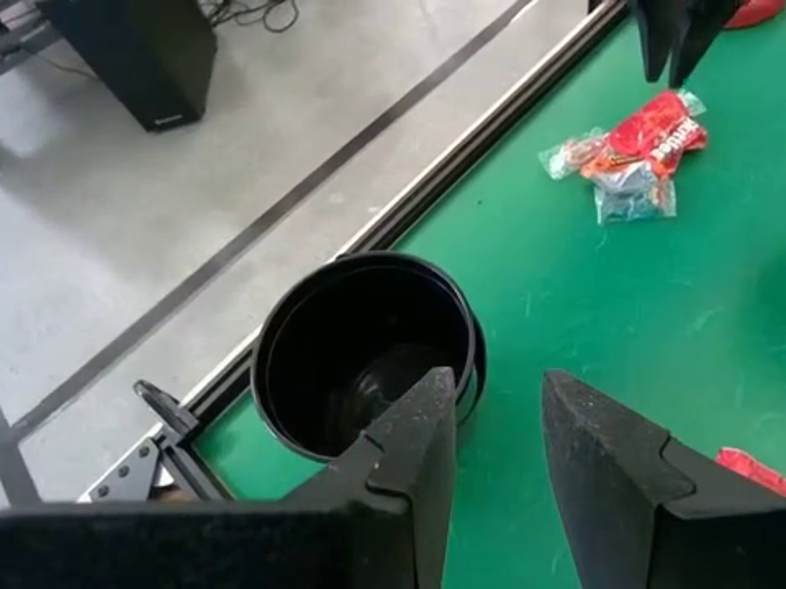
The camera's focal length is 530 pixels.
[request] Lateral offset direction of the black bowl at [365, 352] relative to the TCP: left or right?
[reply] left
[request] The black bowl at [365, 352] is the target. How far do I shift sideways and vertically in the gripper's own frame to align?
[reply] 82 mm left; 136 mm down
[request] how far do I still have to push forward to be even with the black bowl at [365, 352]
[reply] 301 mm
